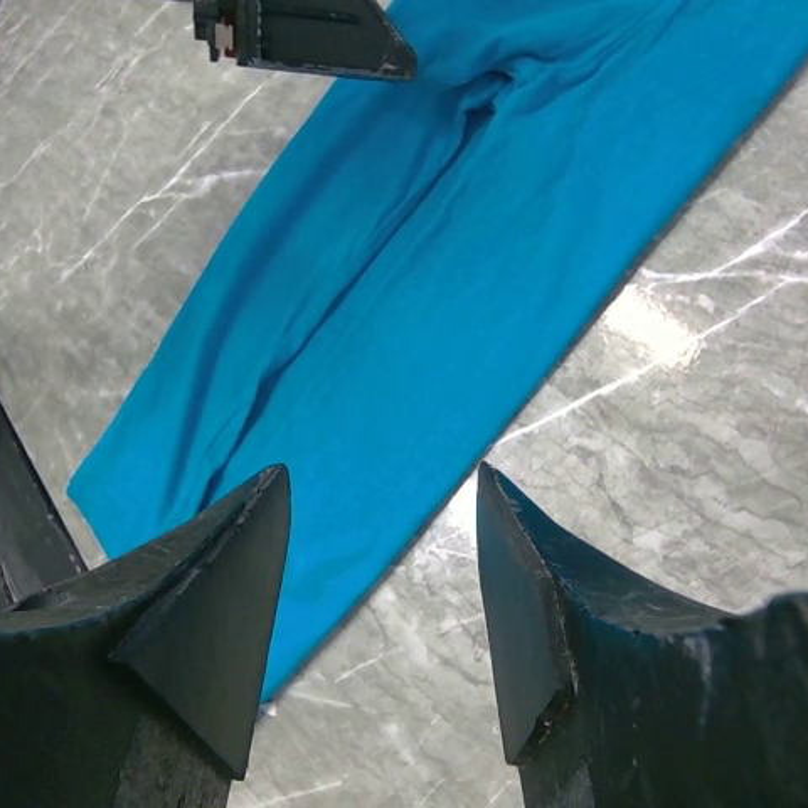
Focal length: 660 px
- side shift to align with the cloth at (448,223): Right 2.7 cm
- jaw tips to the cloth at (448,223) forward along the gripper's pointing direction: 21.5 cm
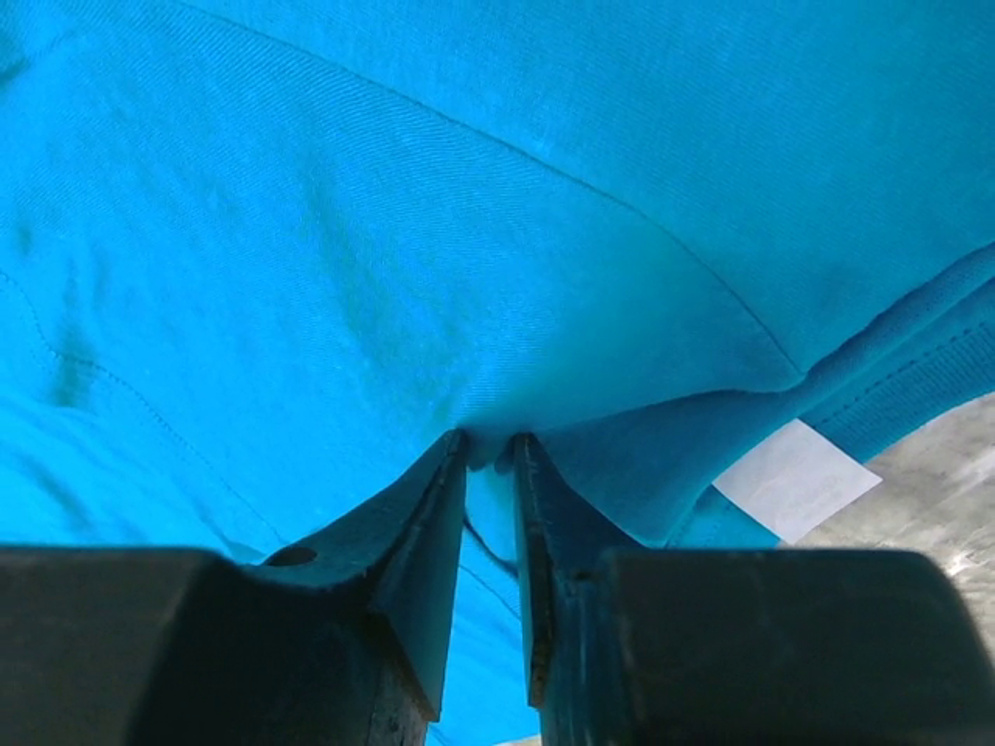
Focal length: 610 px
- side shift to align with the cloth at (313,237): Left 3.6 cm
- jaw tips to the cloth at (313,237) forward along the gripper's pointing direction: 2.2 cm
